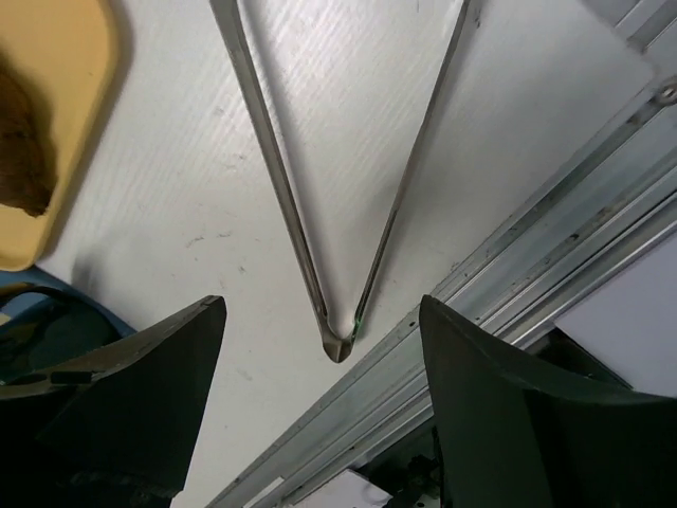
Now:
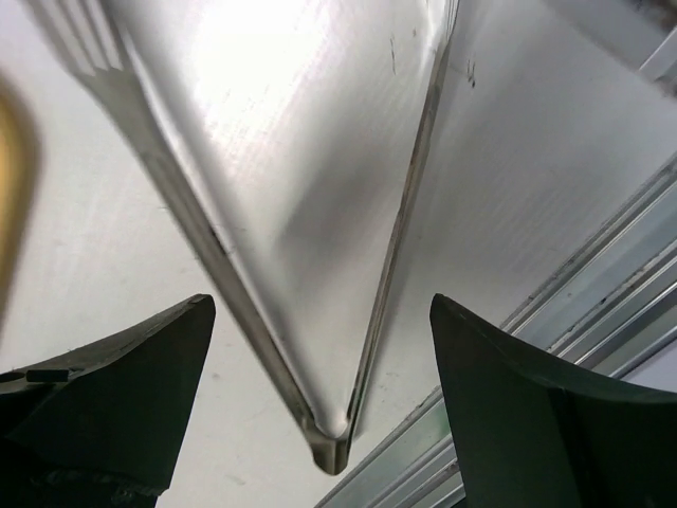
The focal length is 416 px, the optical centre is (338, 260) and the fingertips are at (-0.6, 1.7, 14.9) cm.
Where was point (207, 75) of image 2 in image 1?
out of view
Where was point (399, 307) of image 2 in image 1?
[406, 230]
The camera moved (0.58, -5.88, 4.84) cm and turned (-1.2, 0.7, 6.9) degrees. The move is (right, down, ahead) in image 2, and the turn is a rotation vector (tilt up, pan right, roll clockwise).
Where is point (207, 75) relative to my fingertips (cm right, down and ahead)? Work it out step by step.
Same point in image 1: out of view, so can't triangulate
Depth ≈ 15.8 cm
Right of the camera = (x - centre x) · depth / focal length = (207 - 338) · 15.8 / 416 = -5.0 cm
Down from the camera = (y - centre y) · depth / focal length = (75 - 260) · 15.8 / 416 = -7.0 cm
From the fingertips = (right, down, depth) - fingertips = (-5.0, -7.0, 15.8) - (-0.6, 1.7, 14.9) = (-4.4, -8.7, 0.9) cm
Is that point where the fingertips would close? no
